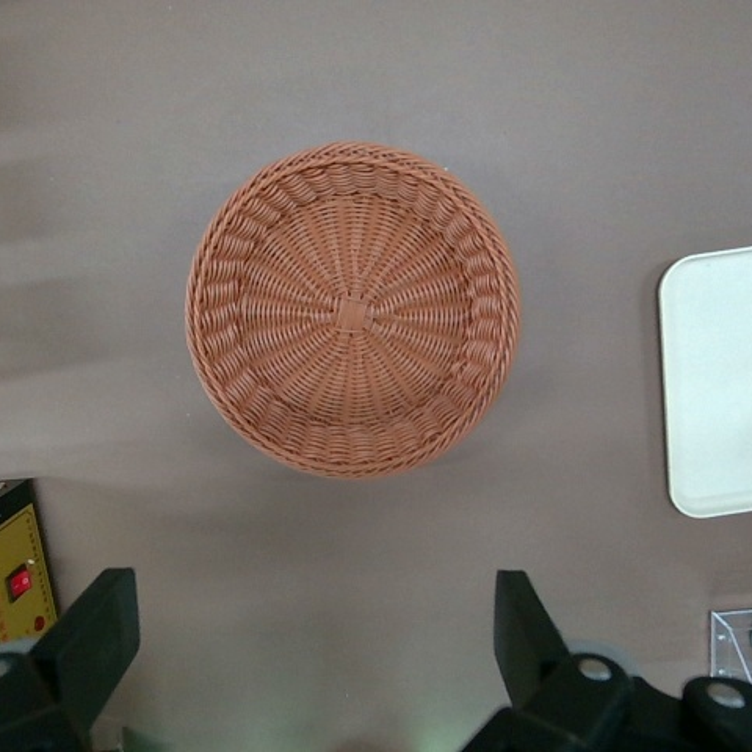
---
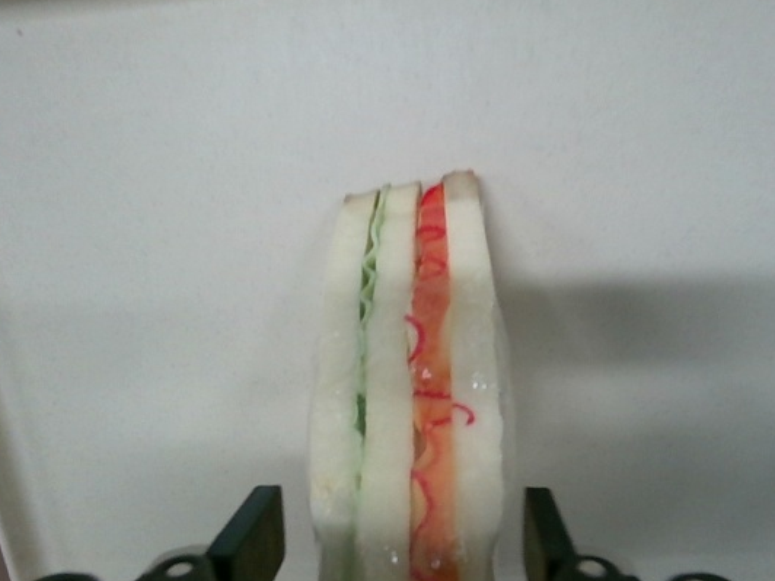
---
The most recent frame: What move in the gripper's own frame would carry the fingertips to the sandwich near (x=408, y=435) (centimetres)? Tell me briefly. Estimate: 0.3 cm right, 3.1 cm up and 2.6 cm back.
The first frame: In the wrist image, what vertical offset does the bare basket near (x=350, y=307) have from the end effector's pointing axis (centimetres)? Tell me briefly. Roughly 5.5 cm up.
